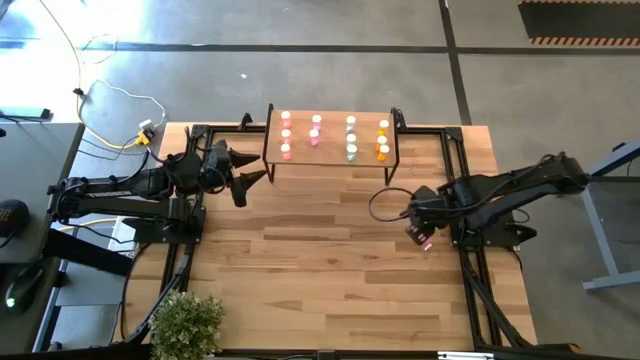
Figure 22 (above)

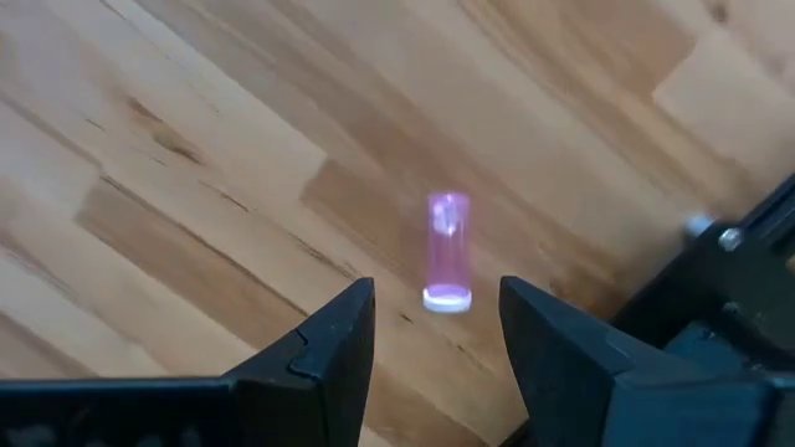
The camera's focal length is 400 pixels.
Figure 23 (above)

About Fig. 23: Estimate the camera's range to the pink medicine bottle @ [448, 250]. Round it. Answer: 24 cm
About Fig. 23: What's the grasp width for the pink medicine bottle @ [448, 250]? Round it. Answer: 2 cm
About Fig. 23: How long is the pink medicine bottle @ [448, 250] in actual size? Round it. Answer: 7 cm
